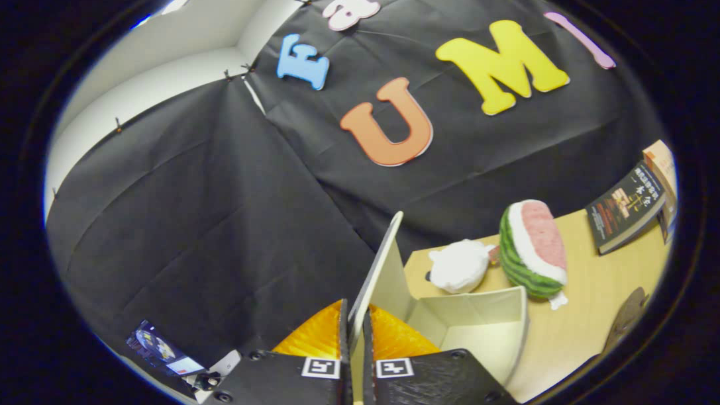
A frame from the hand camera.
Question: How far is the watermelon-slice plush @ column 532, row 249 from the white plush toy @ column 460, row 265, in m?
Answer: About 0.184 meters apart.

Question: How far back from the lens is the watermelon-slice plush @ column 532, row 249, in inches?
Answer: Approximately 11.9 inches.

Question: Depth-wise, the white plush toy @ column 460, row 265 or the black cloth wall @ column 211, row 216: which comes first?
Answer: That's the white plush toy.

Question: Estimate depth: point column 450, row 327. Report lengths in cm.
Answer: 35.5 centimeters, roughly.

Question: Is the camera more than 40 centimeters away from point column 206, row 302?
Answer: Yes

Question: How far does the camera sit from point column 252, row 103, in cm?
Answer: It's 86.5 centimeters away.

